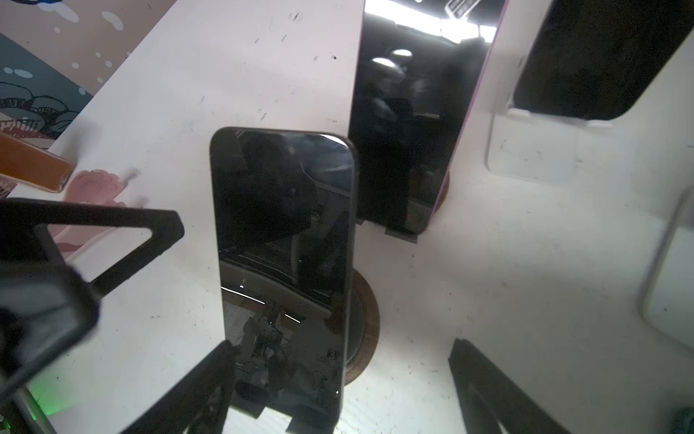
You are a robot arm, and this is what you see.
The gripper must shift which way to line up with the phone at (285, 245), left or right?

Should be left.

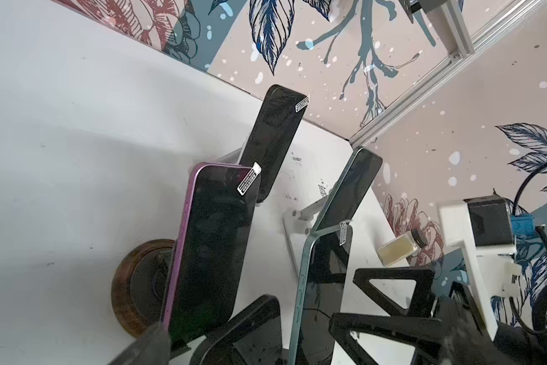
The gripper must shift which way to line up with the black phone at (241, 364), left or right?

Should be left.

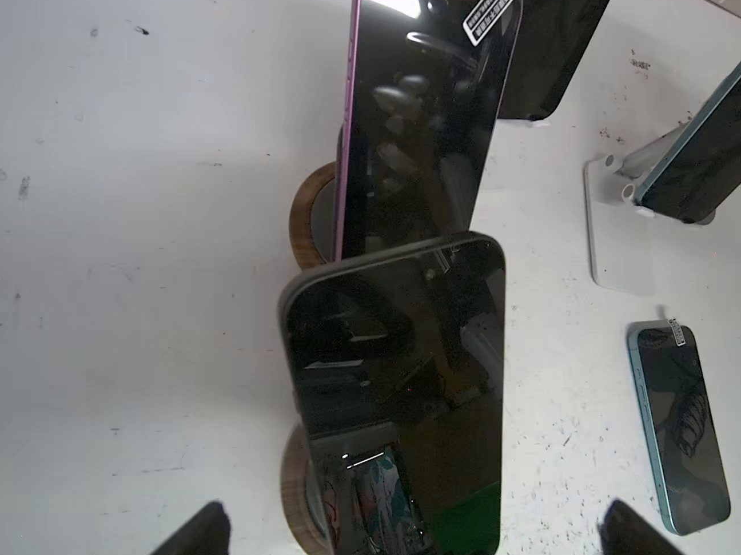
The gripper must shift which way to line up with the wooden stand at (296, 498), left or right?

Should be left.

